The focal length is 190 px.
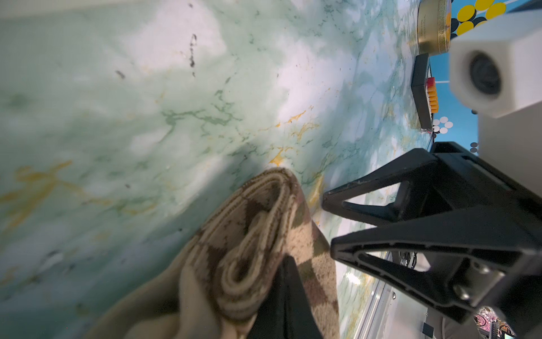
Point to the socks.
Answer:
(249,249)

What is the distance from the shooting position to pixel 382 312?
0.269 meters

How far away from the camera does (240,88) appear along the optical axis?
0.295 feet

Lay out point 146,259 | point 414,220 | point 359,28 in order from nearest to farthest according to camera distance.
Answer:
1. point 146,259
2. point 414,220
3. point 359,28

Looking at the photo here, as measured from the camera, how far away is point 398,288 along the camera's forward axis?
0.122m

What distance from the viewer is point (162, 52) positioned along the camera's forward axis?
6.7cm

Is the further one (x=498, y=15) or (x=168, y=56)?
(x=498, y=15)

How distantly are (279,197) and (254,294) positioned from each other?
0.034 m

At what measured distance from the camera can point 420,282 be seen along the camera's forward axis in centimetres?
11.7

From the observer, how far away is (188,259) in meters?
0.068

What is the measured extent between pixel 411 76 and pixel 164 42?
1.259 feet

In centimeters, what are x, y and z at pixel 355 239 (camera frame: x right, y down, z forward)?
(4.1, 4.3, 10.6)

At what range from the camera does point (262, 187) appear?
3.39 inches

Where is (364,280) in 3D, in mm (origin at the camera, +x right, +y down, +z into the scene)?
(96, 135, 221)

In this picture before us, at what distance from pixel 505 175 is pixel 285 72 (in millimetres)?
137

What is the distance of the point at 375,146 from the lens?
0.223 metres

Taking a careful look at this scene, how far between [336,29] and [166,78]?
133 mm

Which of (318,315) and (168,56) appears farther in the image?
(318,315)
